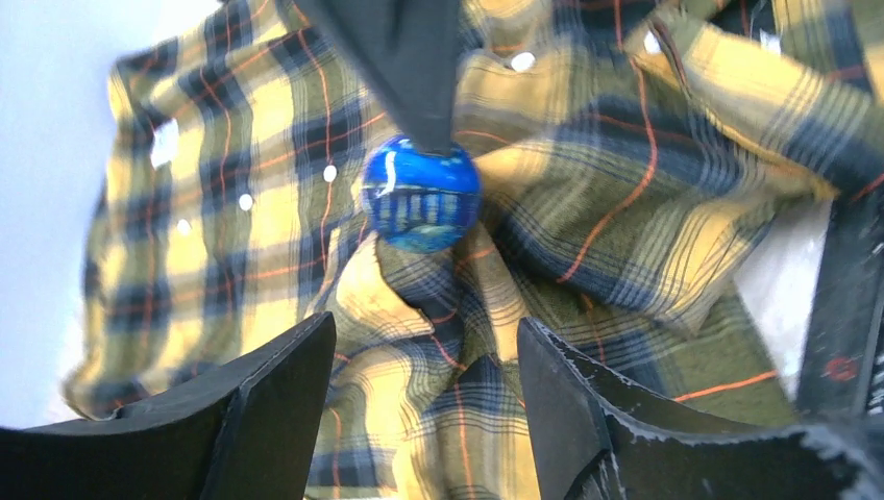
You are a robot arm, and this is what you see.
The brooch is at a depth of 16 centimeters.
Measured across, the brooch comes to 4 centimeters.
